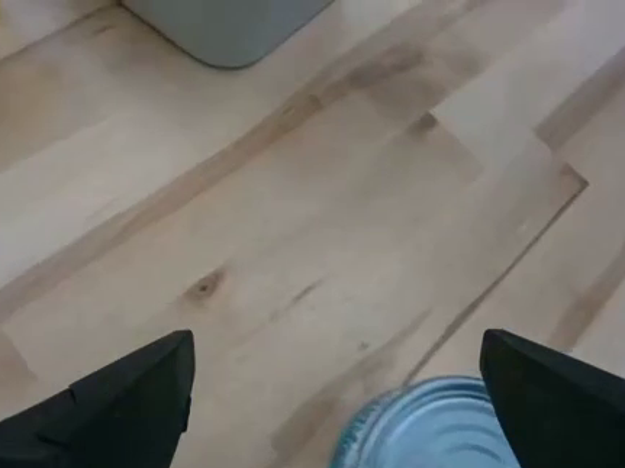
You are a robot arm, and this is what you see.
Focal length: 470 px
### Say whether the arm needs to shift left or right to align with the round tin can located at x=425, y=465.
Right.

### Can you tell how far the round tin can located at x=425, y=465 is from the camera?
14.9 cm.

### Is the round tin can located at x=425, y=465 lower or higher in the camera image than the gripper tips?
Lower.

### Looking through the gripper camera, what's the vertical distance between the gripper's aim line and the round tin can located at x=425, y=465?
Down 5.5 cm.

